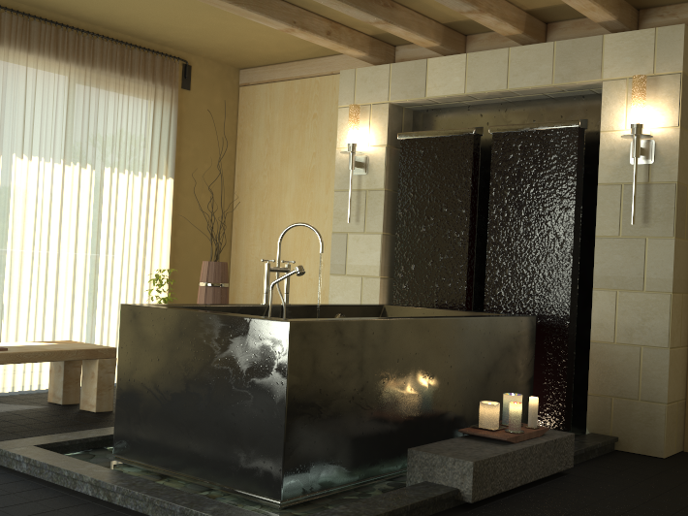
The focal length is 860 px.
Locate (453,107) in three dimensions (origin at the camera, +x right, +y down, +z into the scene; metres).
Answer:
(0.77, -1.07, 6.08)

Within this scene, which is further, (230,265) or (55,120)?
(230,265)

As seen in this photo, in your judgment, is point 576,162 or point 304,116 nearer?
point 576,162

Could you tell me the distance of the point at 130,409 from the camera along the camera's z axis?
3927mm

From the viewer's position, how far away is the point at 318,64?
6.91 m

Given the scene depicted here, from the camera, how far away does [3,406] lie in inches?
212

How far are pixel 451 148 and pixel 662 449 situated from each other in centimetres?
230

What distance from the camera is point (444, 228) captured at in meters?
5.74

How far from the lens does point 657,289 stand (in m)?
4.83

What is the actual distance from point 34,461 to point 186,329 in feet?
2.82

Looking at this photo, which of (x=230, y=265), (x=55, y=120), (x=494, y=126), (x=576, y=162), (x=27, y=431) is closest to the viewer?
(x=27, y=431)

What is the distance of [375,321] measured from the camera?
377 centimetres

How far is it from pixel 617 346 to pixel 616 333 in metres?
0.08

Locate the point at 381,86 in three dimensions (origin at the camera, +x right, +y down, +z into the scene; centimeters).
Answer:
(27, -121, 610)

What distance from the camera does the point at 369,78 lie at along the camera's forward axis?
6.17 metres

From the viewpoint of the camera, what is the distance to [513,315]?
484cm

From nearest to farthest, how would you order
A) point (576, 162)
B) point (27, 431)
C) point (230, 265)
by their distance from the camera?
point (27, 431), point (576, 162), point (230, 265)

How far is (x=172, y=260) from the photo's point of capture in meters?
6.95

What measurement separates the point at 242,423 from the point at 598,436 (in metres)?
2.37

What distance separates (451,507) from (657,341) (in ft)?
6.27

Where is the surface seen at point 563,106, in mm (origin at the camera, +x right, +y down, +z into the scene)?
(1420, -981, 5554)

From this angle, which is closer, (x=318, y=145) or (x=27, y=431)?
(x=27, y=431)

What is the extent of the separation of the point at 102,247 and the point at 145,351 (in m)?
2.73
